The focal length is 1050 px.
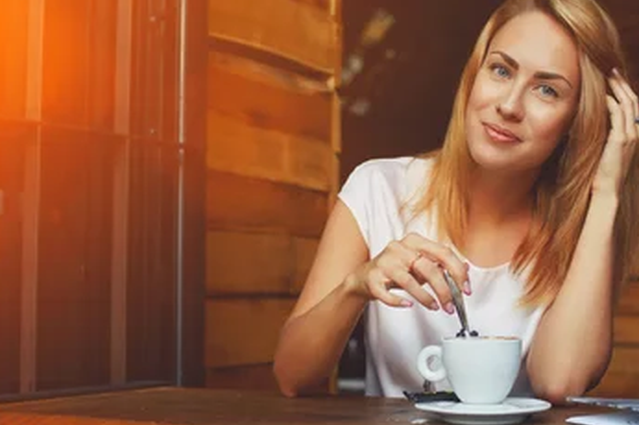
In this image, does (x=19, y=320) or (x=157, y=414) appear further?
(x=19, y=320)

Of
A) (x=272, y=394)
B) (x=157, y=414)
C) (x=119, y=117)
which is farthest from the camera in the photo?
(x=119, y=117)

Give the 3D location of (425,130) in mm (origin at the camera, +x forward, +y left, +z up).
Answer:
(6525, -665, 515)

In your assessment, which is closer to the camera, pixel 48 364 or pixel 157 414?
pixel 157 414

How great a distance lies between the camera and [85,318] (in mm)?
1992

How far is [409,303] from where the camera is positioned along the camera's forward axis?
154 centimetres

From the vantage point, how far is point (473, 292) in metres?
1.91

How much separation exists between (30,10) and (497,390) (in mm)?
1113

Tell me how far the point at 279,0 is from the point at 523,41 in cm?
65

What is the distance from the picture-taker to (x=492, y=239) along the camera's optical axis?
2.02m

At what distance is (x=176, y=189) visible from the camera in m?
2.10

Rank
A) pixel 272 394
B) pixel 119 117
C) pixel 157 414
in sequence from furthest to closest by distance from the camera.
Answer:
pixel 119 117 > pixel 272 394 > pixel 157 414

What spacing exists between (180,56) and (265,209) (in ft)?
1.33

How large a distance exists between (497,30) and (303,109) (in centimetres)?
59

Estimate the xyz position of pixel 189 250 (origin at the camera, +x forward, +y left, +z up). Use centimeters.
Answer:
(210, 26, -7)

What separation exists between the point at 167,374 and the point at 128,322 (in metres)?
0.13

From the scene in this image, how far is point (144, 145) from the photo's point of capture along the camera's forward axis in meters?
2.05

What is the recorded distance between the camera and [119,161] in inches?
79.7

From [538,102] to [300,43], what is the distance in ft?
2.33

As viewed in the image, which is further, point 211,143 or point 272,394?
point 211,143

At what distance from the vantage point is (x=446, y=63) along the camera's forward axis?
20.4ft

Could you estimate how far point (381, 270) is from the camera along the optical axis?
4.70 feet

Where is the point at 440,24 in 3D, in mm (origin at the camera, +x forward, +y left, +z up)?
(6035, -702, 1089)
